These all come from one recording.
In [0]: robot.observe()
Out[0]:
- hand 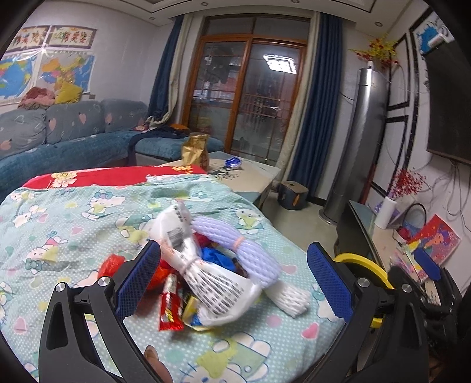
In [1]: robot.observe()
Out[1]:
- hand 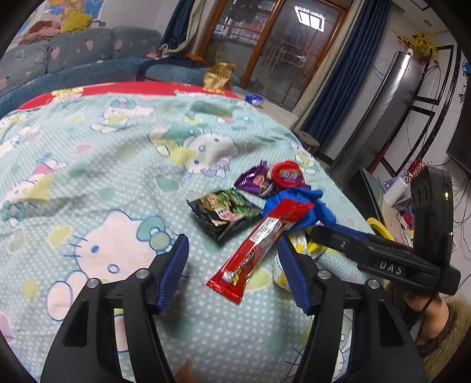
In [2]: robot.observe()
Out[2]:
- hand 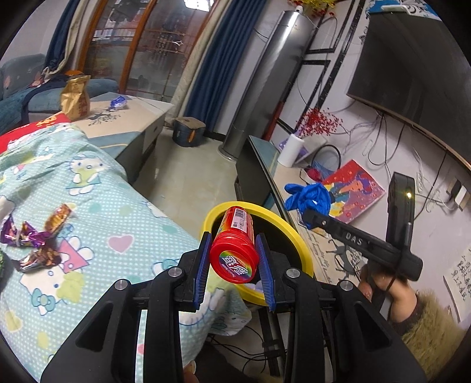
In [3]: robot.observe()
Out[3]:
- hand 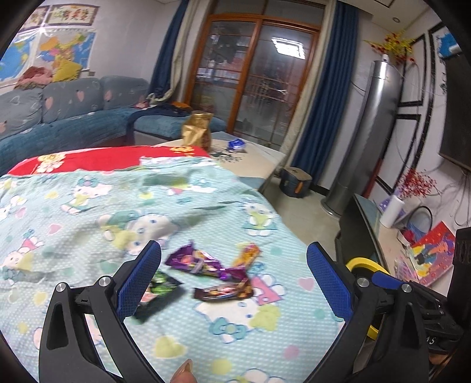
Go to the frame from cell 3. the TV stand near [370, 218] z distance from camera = 87.7 cm
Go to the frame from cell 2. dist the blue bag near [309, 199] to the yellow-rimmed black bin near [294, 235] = 23.0 cm
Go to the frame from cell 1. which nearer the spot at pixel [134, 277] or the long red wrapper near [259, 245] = the spot at pixel [134, 277]
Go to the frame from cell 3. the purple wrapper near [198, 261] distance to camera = 22.1 cm
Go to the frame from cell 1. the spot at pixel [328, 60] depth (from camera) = 137.5 cm
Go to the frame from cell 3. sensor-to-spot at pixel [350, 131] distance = 173.4 cm
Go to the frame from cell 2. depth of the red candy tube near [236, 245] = 10.1 cm
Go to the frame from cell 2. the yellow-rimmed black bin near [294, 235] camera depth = 45.2 cm
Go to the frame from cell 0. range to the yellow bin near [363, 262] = 43.7 cm
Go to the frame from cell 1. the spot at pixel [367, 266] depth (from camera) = 11.0 cm
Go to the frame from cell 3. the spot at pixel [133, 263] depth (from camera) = 7.8 cm
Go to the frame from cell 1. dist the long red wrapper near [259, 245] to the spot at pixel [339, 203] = 24.6 cm
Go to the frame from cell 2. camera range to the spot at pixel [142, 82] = 182.5 cm
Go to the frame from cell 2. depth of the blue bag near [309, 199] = 25.3 cm
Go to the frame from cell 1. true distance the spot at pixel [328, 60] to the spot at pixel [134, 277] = 226.1 cm
